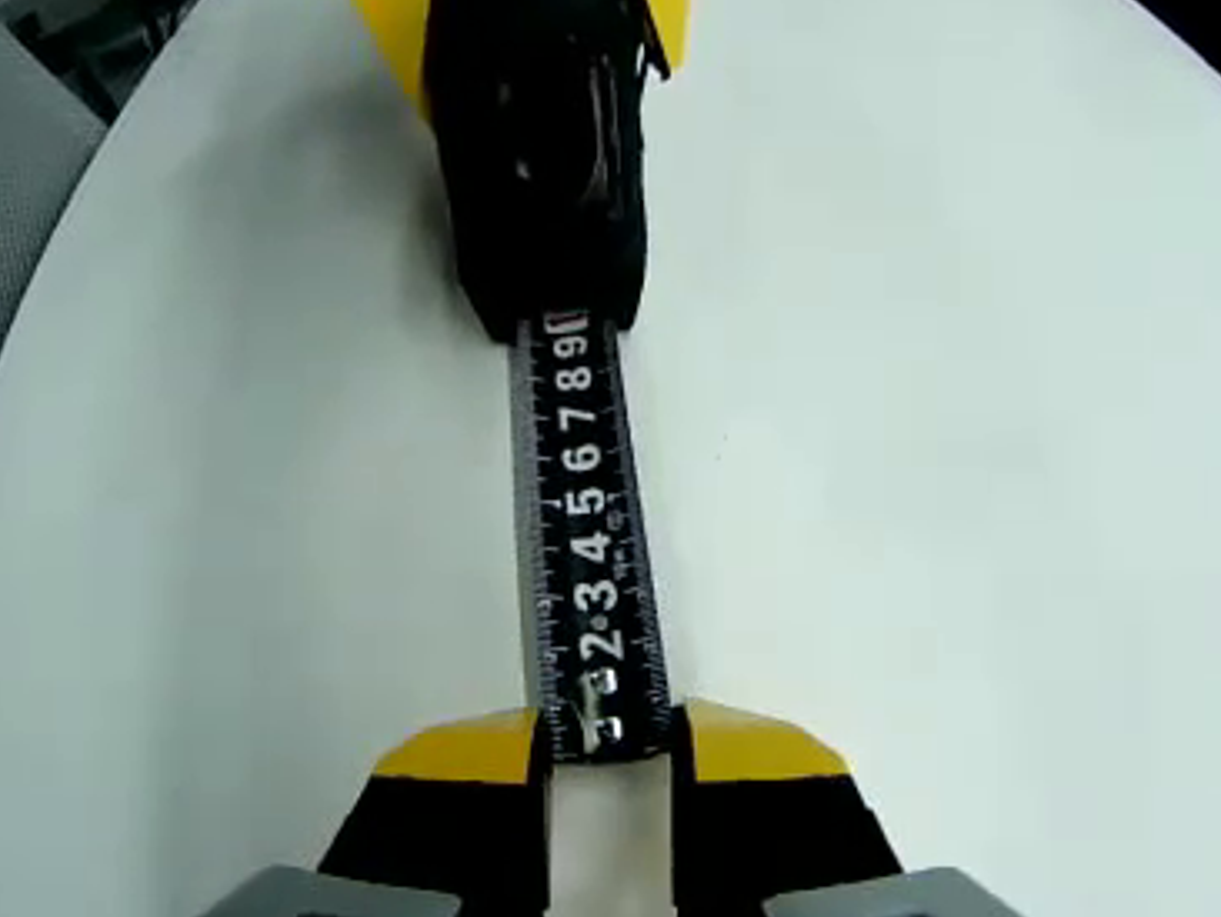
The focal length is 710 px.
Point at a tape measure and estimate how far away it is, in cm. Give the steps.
Pixel: (582, 518)
Edge pixels: (522, 546), (641, 529)
Span in pixels = √((641 - 522)² + (546 - 529)²) = 120 px
Real span ≈ 2.4 cm
Distance = focal length × real span / span in pixels = 710 × 2.4 / 120 = 14.2 cm
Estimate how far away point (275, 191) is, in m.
0.221
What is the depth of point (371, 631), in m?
0.139
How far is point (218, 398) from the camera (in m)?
0.175
